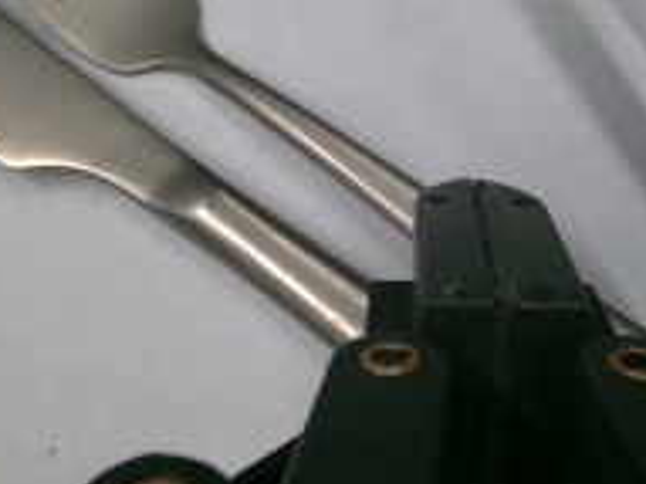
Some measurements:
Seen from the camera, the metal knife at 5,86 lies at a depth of 0.14 m.
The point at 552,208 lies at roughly 0.12 m from the camera.
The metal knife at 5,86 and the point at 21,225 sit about 0.03 m from each other.
